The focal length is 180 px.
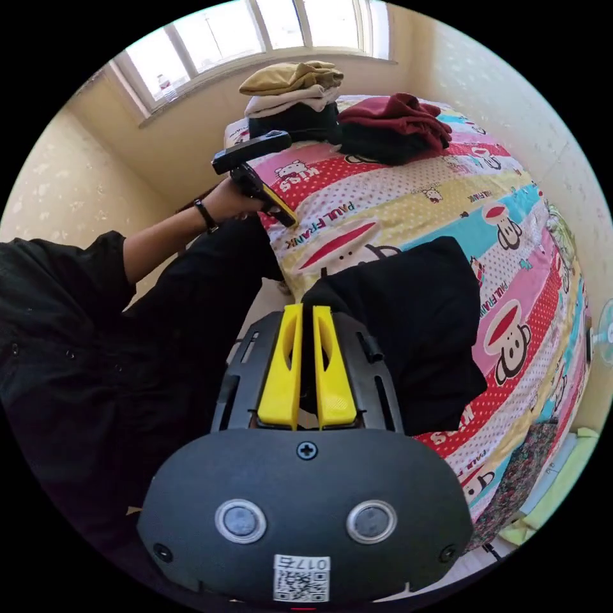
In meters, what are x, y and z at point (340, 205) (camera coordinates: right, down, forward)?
(0.072, -0.215, 0.317)

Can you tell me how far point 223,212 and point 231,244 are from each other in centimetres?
10.2

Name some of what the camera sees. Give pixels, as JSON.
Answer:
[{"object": "black shirt", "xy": [409, 319]}, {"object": "bed", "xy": [523, 306]}]

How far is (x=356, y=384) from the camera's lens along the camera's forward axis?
0.225ft

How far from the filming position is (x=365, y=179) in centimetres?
32.9

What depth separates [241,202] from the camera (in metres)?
0.248

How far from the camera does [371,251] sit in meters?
0.295

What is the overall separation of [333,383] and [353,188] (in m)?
0.401

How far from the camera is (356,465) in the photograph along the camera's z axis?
3.9 cm

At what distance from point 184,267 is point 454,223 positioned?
1.995 ft

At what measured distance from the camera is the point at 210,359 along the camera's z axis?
0.323 metres

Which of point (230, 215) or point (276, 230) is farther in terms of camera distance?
point (276, 230)

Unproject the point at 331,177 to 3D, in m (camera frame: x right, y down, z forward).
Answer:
(0.062, -0.309, 0.340)

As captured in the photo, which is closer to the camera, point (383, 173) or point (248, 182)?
point (248, 182)

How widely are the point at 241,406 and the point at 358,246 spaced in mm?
309

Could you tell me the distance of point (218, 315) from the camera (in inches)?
13.15

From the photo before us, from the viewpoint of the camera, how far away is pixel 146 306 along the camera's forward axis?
281mm

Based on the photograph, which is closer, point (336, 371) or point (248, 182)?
point (336, 371)
